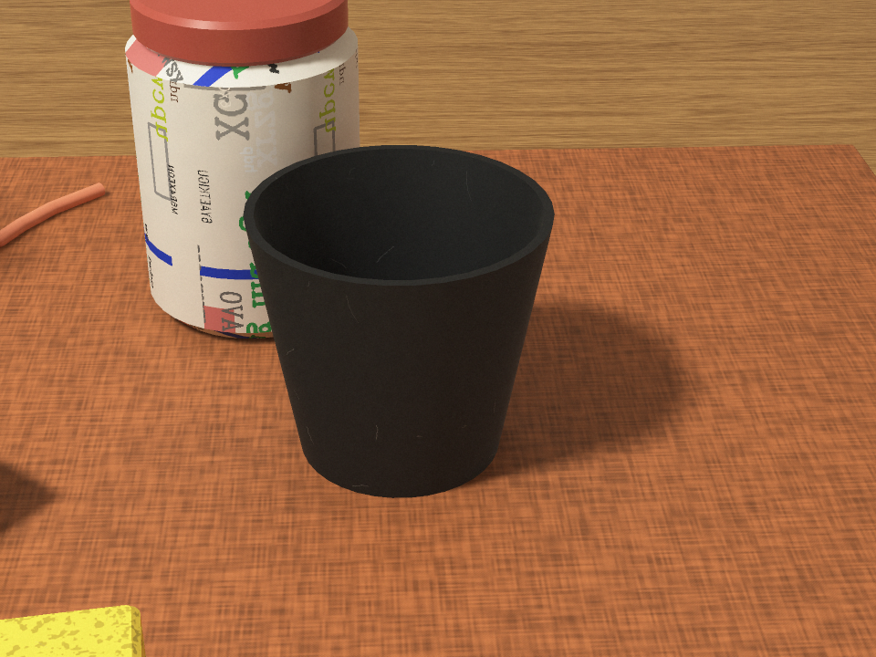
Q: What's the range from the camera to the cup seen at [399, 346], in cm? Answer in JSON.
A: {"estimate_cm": 40.9}
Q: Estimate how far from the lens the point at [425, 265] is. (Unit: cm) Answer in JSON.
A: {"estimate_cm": 48.4}
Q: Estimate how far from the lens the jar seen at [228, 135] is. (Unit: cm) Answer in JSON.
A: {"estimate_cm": 48.0}
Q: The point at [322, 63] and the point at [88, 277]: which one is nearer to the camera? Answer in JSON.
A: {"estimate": "point at [322, 63]"}
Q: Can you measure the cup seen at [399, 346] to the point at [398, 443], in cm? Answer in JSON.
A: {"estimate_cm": 3.8}
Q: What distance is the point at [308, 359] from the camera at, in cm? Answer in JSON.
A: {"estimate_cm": 42.5}
